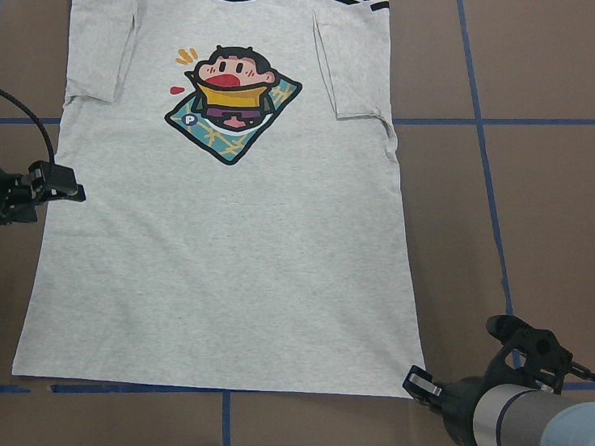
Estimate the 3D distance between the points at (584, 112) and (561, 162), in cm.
10.0
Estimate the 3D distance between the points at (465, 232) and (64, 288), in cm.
58.8
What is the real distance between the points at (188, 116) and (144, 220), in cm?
18.1
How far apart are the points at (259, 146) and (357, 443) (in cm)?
44.0
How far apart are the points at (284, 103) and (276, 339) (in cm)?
37.0
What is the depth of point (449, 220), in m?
0.852
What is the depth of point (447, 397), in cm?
57.3
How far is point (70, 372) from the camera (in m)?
0.757
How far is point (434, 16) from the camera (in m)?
0.978
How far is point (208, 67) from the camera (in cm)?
93.1
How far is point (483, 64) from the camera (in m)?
0.936
